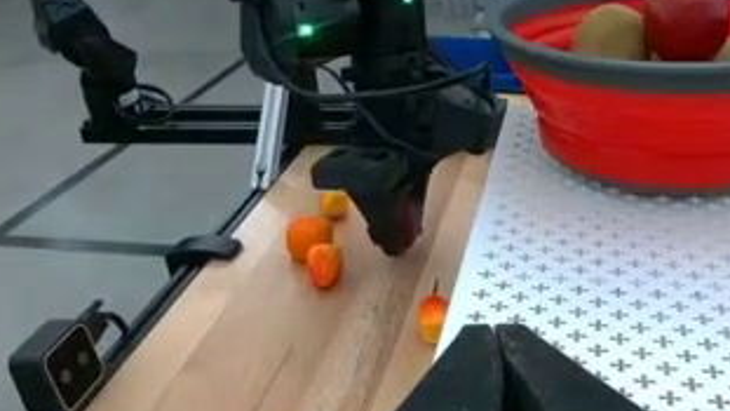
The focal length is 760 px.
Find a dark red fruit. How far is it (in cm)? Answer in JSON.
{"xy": [686, 10], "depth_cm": 39.3}
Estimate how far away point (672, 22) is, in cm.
39.8
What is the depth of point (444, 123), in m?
0.545
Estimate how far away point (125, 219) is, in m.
2.737
